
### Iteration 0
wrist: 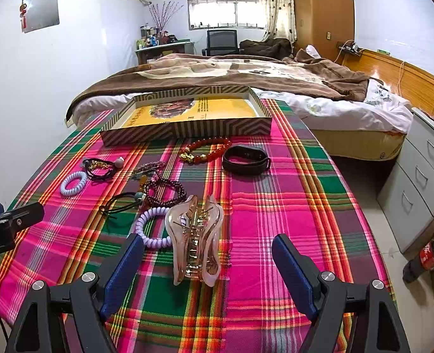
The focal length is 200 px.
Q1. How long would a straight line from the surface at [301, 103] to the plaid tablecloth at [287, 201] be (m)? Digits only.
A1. 0.625

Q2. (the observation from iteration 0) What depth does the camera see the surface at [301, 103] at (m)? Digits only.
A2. 0.690

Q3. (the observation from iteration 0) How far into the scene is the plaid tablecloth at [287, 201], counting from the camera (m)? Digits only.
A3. 0.219


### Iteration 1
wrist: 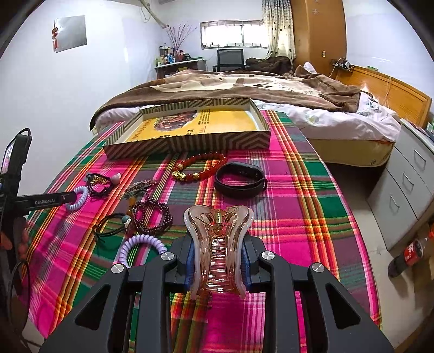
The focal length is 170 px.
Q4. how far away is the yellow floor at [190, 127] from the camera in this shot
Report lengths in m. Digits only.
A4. 0.356

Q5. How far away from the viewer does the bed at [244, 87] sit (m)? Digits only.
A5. 0.897

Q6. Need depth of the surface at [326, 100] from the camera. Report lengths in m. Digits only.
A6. 0.764

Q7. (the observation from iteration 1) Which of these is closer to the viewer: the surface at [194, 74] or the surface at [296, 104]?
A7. surface at [296, 104]


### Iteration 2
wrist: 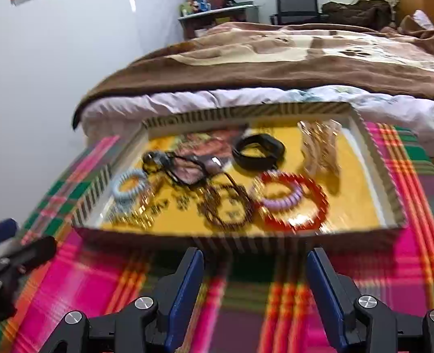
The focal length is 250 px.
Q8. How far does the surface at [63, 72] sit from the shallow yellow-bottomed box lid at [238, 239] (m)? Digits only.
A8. 1.602

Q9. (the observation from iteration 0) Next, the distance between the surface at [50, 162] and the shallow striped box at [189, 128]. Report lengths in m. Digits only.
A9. 0.319

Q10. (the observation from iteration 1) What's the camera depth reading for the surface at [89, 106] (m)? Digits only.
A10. 1.152

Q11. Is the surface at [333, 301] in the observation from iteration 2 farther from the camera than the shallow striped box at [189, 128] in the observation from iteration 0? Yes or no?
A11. No.

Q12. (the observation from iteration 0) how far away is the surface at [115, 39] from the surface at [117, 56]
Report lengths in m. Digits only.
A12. 0.243

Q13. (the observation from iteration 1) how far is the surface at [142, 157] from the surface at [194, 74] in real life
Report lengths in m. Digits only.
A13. 1.278

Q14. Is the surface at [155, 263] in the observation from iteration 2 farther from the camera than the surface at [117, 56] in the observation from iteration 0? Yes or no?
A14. No.

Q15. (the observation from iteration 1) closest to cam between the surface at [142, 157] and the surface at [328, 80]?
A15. surface at [142, 157]

